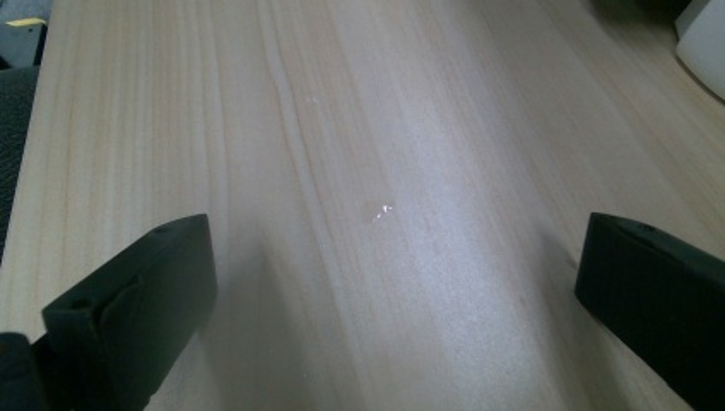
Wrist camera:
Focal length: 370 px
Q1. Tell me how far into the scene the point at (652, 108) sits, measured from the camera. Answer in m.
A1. 0.124 m

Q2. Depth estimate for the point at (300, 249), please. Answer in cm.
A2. 10.2 cm

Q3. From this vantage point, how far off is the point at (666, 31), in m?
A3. 0.141 m

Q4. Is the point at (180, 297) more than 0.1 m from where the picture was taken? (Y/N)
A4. N

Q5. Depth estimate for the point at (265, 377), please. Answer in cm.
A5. 8.7 cm

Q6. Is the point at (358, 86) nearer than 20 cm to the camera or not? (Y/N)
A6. Y

